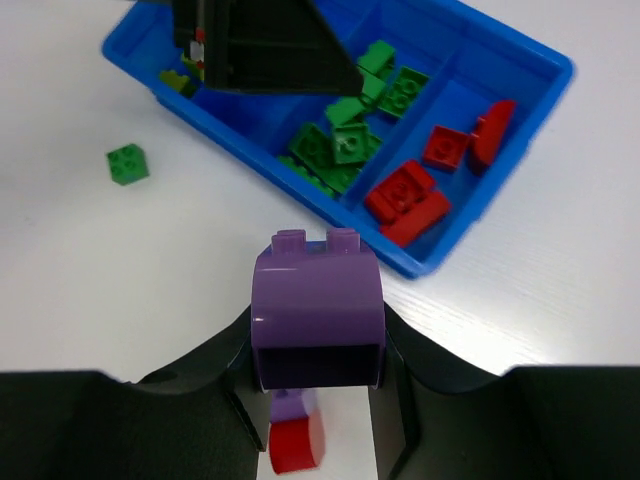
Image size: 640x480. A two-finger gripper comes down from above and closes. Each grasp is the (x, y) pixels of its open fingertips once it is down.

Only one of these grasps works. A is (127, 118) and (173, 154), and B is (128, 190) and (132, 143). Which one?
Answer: B

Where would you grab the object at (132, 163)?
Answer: [[107, 175], [154, 157]]

